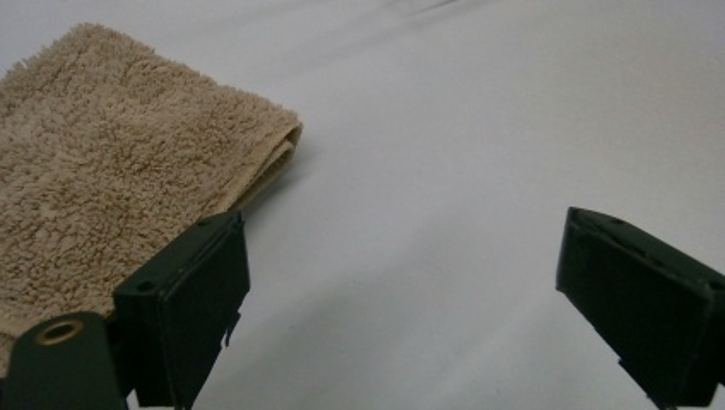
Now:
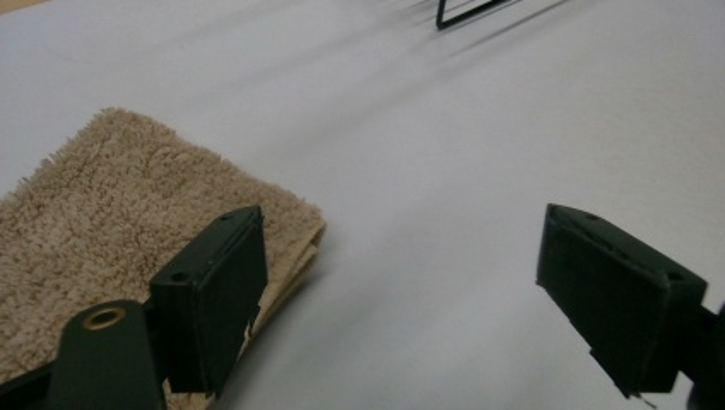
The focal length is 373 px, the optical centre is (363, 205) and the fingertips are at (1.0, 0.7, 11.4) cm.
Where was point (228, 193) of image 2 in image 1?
[206, 97]
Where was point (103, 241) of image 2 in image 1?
[77, 135]
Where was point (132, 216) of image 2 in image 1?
[108, 114]
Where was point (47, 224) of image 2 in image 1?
[17, 122]
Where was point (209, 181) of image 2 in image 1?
[188, 90]
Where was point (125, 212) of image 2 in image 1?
[101, 111]
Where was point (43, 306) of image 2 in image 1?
[11, 186]
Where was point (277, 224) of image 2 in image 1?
[255, 120]
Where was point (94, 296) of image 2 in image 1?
[66, 178]
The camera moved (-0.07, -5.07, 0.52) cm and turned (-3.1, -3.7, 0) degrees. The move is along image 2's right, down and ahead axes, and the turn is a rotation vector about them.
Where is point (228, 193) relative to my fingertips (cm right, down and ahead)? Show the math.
In image 1: (206, 97)
Lens distortion: small
With the camera's turn undone = (206, 97) rotated by (3.1, 3.7, 0) degrees = (231, 78)
Shift in y = 78 - 193 = -115 px
Pixels from centre = 78 - 205 = -127 px
Depth = (focal length * move down - pixels from centre * move ahead) / shift = (373 * (-5.07) - (-127) * 0.52) / (-115) = (-1891.11 - (-66.04)) / (-115) = -1825.07 / (-115) = 15.9 cm
Right of the camera = (x - centre x) * depth / focal length = (228 - 363) * 15.9 / 373 = -5.8 cm
Down from the camera = (y - centre y) * depth / focal length = (193 - 205) * 15.9 / 373 = -0.5 cm
Offset = (right, down, depth) - fingertips = (-5.8, -0.5, 15.9) - (1.0, 0.7, 11.4) = (-6.8, -1.2, 4.5) cm
Would the fingertips close on that exact spot? no
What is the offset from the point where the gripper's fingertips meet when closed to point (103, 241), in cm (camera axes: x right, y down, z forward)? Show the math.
In image 1: (77, 135)
Lens distortion: small
With the camera's turn undone = (77, 135) rotated by (3.1, 3.7, 0) degrees = (111, 118)
Shift in y = 118 - 241 = -123 px
Pixels from centre = 118 - 205 = -87 px
Depth = (focal length * move down - pixels from centre * move ahead) / shift = (373 * (-5.07) - (-87) * 0.52) / (-123) = (-1891.11 - (-45.24)) / (-123) = -1845.87 / (-123) = 15.0 cm
Right of the camera ~ -10.6 cm
Down from the camera ~ 1.5 cm
Offset = (right, down, depth) - fingertips = (-10.6, 1.5, 15.0) - (1.0, 0.7, 11.4) = (-11.6, 0.8, 3.6) cm
Would the fingertips close on that exact spot? no
